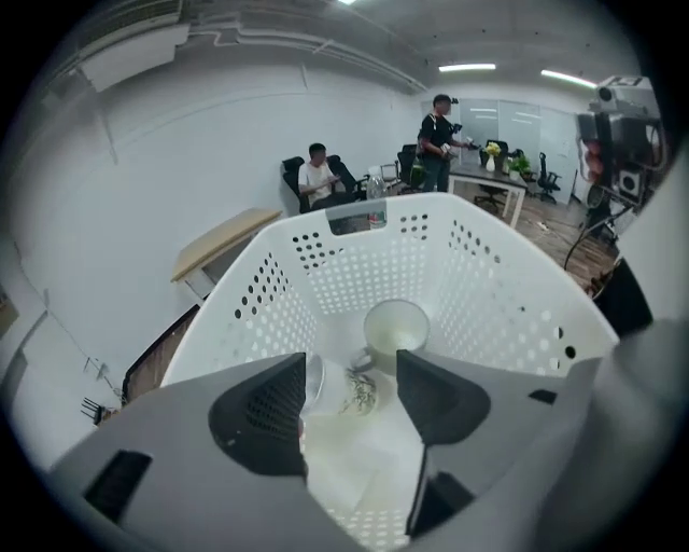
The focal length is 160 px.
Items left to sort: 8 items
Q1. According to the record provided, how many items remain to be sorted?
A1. 8 items

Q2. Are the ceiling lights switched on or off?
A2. The ceiling lights are switched on.

Q3. How far into the scene is the white perforated basket at (483,292), counting from the camera? Round it.
A3. 14 centimetres, roughly.

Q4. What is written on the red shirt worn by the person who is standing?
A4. The standing person's shirt is black rather than red, and no writing can be made out on it.

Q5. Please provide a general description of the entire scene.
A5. A gripper is positioned over a white perforated basket holding a few items, including a pale cup-like object. Beyond it is a white-walled room in which one person is seated and another stands near a table. Office chairs, ceiling lights and some equipment on the right are also visible.

